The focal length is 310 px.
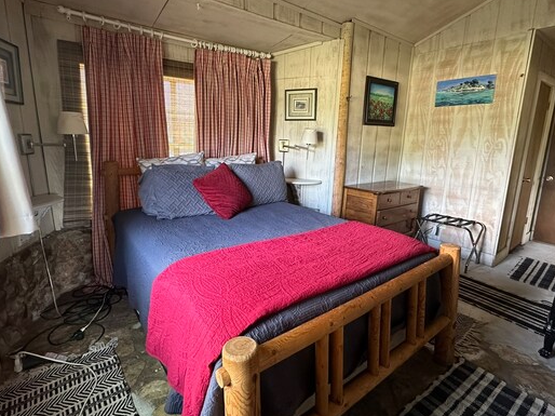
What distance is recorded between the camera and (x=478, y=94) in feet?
10.1

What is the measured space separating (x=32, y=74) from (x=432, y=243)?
13.6ft

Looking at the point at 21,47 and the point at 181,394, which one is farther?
the point at 21,47

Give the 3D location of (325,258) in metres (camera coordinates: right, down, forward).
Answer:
(0.24, 0.25, 1.56)

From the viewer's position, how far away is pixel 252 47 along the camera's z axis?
3.08 m

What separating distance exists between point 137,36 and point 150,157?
99 cm

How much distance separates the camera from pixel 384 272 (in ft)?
4.98

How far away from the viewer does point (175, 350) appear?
1212 mm

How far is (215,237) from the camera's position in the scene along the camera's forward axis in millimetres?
1881

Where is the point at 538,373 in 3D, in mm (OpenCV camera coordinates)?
(1485, 937, 1805)

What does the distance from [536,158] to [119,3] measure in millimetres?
4422

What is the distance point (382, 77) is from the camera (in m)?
3.25

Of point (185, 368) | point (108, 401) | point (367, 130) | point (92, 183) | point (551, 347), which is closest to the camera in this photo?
point (185, 368)

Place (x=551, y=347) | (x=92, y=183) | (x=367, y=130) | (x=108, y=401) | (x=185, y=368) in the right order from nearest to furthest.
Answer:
(x=185, y=368) → (x=108, y=401) → (x=551, y=347) → (x=92, y=183) → (x=367, y=130)

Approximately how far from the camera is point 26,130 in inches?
80.8

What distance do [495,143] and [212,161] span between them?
2.77 metres

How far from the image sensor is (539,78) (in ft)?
9.84

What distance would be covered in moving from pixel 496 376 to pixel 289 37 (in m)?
2.96

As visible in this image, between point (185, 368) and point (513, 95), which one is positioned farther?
point (513, 95)

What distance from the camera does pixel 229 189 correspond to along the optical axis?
7.88ft

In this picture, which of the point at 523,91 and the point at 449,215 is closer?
the point at 523,91

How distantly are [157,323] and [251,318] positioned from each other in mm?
552

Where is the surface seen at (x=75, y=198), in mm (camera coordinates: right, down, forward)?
(-1629, -82, 2432)
